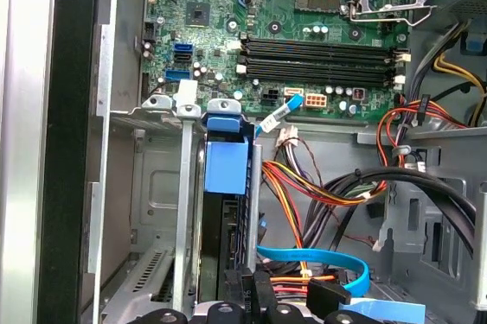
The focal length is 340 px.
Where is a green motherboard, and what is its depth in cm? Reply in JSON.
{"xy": [257, 4], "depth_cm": 31.8}
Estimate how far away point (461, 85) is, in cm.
32.9
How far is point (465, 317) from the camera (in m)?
0.227
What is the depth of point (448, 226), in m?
0.313
